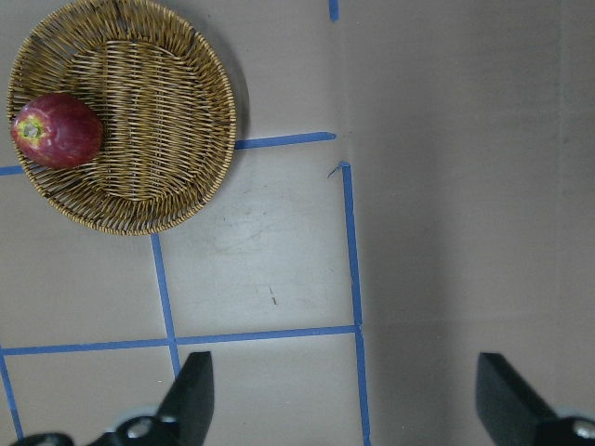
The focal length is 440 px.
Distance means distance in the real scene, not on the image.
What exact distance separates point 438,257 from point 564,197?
0.153 m

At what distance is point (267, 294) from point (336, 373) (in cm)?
13.1

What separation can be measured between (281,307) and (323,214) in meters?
0.125

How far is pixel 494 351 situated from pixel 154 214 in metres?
0.438

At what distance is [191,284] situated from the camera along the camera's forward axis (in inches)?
20.60

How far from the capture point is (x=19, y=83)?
17.78 inches

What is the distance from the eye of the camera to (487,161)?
477 millimetres

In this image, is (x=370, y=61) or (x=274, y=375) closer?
(x=370, y=61)

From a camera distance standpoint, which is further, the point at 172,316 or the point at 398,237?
the point at 172,316

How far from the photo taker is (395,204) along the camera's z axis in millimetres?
492

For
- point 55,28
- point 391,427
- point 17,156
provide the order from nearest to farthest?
point 55,28
point 17,156
point 391,427

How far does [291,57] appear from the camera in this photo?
0.465 meters

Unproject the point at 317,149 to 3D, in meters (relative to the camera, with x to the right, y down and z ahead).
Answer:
(0.013, -0.082, 0.484)

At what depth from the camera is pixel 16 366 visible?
1.829 ft

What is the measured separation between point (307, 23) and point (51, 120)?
0.897 ft

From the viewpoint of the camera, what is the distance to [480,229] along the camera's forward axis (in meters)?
0.492

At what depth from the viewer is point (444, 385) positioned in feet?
1.746

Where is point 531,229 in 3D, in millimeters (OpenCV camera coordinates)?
(255, 8, 490)

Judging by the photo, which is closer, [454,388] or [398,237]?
[398,237]

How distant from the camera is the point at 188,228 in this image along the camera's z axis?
0.509m

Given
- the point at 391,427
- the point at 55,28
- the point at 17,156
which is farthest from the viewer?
the point at 391,427

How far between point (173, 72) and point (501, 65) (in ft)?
1.144

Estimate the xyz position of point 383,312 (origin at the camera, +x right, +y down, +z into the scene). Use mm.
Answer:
(93, 107, 517)
